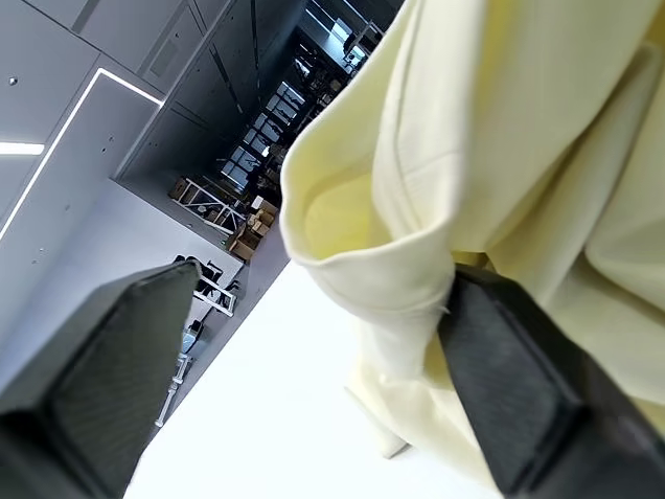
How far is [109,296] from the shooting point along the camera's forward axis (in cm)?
6.9

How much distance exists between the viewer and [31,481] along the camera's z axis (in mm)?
60

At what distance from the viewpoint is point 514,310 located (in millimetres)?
70

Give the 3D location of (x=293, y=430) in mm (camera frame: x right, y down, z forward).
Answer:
(-38, 173, 297)

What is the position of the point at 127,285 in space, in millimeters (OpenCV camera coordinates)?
(-46, 8, 71)

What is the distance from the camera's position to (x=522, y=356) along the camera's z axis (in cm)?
6.5

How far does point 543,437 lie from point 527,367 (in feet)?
0.041

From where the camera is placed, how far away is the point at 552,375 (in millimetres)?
60

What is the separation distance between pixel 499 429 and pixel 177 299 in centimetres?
8.8

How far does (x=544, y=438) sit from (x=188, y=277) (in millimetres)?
94

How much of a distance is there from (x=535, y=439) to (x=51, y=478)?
3.69 inches

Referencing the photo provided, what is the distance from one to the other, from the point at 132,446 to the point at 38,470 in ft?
0.060

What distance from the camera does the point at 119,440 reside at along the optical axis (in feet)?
0.224

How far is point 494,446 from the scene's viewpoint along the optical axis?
0.073 meters

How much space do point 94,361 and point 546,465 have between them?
0.294 ft

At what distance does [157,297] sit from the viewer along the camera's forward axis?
79mm

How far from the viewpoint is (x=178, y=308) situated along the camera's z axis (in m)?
0.089

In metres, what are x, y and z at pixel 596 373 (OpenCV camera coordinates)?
(0.052, 0.025, 0.062)
